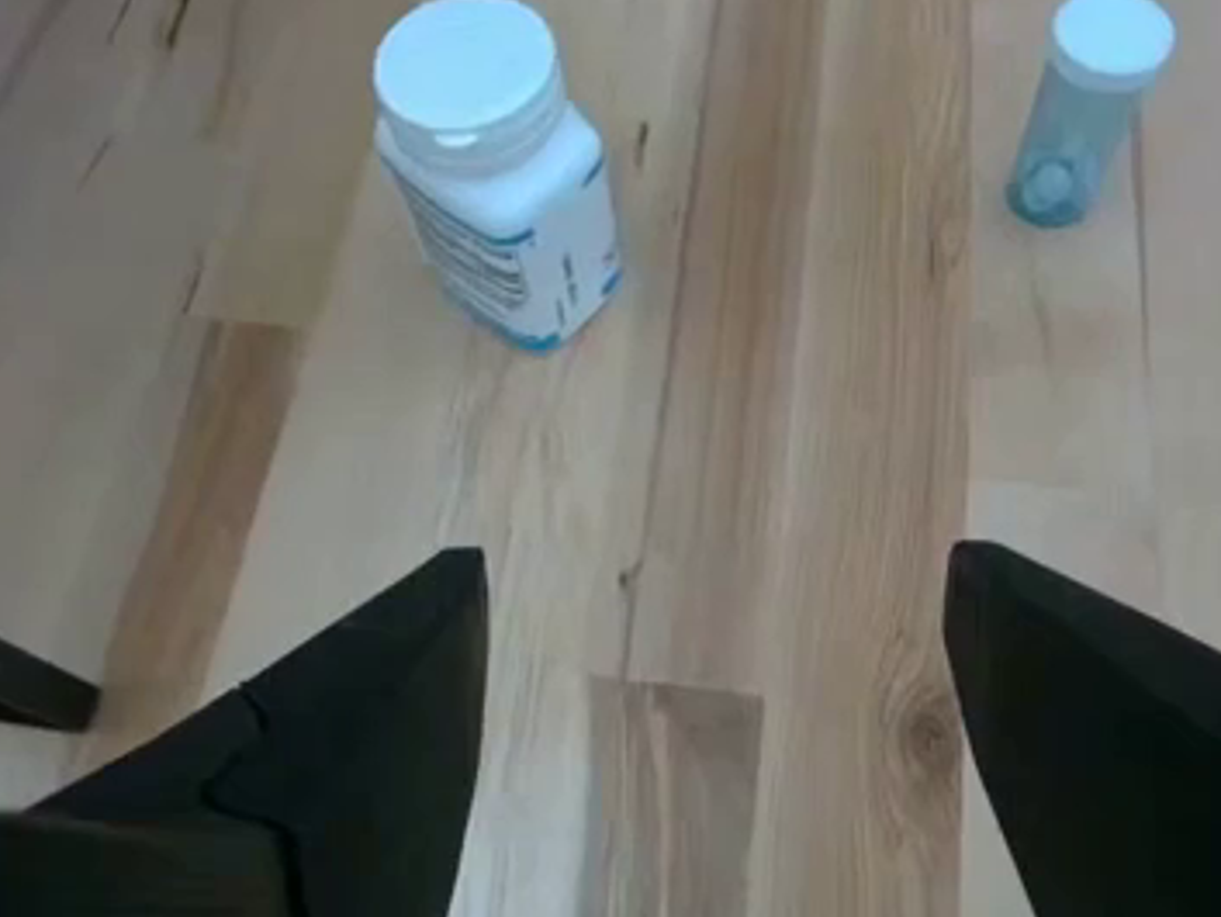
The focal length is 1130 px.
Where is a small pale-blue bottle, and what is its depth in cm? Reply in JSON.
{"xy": [1112, 32], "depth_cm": 25.2}
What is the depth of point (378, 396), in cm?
29.6
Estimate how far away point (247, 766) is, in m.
0.064
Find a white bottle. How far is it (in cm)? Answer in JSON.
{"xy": [489, 147], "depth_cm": 23.3}
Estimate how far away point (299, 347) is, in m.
0.305
